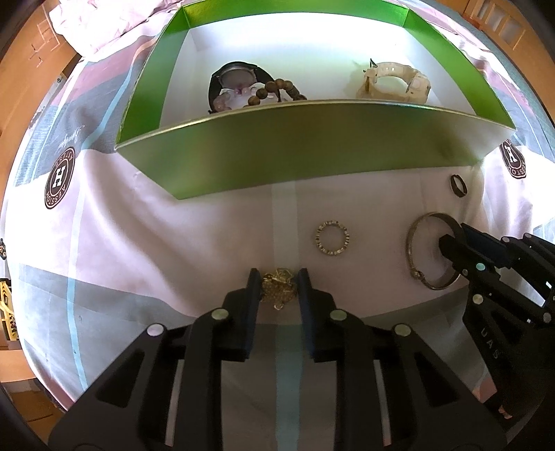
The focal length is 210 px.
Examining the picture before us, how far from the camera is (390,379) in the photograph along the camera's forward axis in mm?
49

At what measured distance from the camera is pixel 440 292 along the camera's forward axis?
0.394 feet

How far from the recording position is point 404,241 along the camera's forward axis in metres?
0.131

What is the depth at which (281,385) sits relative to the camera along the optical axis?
0.359ft

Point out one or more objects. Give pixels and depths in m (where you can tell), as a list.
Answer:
- small studded ring (332, 238)
- cream watch (395, 83): 0.169 m
- wooden bead bracelet (275, 88)
- bed sheet (207, 243): 0.134 m
- crumpled gold chain (278, 284)
- open green box (312, 152): 0.110 m

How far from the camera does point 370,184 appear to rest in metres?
0.141

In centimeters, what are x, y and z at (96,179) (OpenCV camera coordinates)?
(-17.2, -3.9, 14.5)

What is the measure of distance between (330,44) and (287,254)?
0.244m

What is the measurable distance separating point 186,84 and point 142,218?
0.130 m

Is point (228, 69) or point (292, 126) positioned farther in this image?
point (228, 69)

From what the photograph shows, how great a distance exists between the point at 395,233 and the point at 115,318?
22.3cm

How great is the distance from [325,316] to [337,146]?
0.084m

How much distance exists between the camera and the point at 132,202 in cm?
14.3

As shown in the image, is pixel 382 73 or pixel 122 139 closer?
pixel 122 139

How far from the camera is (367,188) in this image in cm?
14.1

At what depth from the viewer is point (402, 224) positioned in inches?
5.27

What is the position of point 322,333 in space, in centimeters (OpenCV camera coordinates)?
(1.7, 4.2, 6.9)

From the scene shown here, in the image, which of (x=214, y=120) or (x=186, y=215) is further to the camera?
(x=186, y=215)
